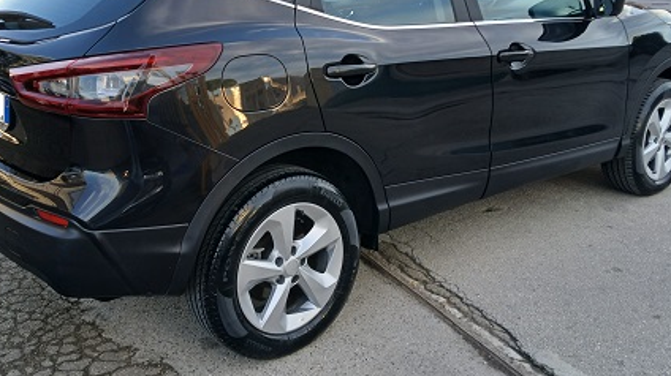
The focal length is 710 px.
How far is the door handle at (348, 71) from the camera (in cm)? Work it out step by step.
Opposite edges: (325, 71), (377, 69)
Real size: about 18.3 cm
Size in the image = sqrt((377 - 325)^2 + (71 - 69)^2) = 52 px
Depth = focal length * real size / size in the image = 710 * 18.3 / 52 = 249.9 cm
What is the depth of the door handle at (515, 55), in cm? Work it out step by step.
Opposite edges: (496, 55), (534, 55)
Real size: about 16.6 cm
Size in the image = 534 - 496 = 38 px
Depth = focal length * real size / size in the image = 710 * 16.6 / 38 = 310.2 cm
